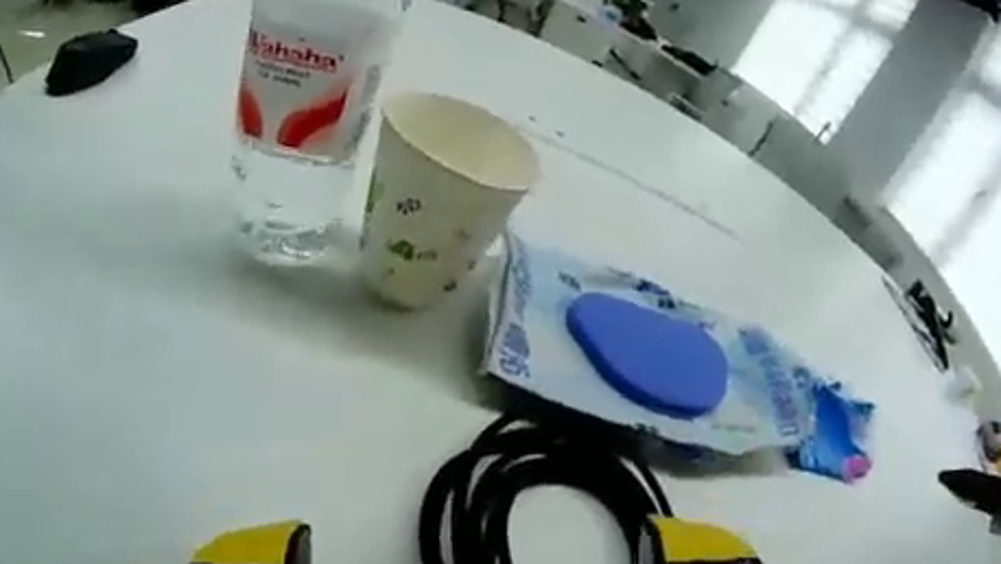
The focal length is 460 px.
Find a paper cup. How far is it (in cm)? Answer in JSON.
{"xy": [438, 202], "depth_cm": 16.2}
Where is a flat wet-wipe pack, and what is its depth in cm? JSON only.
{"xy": [645, 359], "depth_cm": 23.3}
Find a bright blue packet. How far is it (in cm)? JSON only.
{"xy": [820, 431], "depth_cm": 27.9}
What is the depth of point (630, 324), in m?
0.249
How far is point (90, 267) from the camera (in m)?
0.157
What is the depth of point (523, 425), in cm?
19.4
